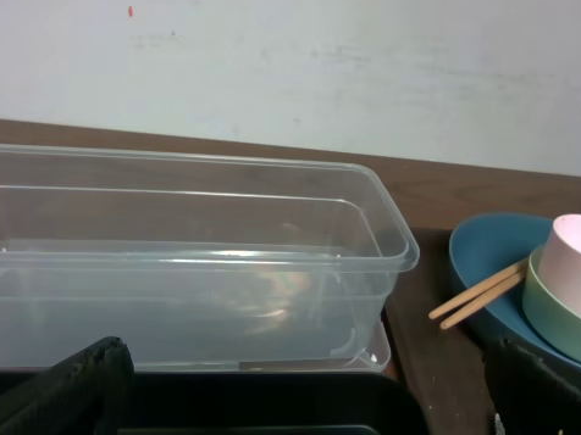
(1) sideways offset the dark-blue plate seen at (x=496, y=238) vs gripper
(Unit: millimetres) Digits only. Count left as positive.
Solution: -195
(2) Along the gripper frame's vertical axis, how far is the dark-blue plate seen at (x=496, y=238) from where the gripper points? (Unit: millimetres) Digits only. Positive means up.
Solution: -125
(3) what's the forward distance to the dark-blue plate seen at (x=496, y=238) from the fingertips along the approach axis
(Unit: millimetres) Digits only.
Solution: 283
